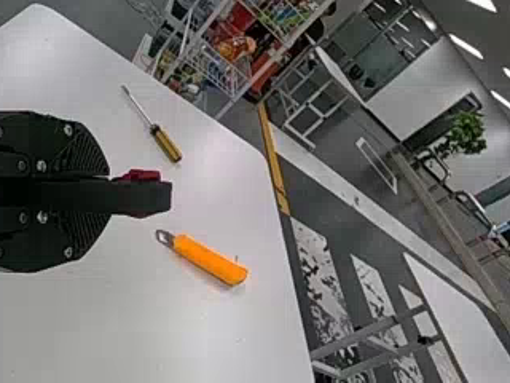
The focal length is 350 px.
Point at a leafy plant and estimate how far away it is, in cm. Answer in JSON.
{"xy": [462, 139], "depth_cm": 658.5}
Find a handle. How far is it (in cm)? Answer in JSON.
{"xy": [223, 268], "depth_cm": 49.2}
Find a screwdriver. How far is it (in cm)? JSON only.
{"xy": [164, 142], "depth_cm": 60.5}
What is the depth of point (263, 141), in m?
3.088
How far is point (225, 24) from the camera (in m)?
1.530
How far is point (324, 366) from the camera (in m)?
1.619
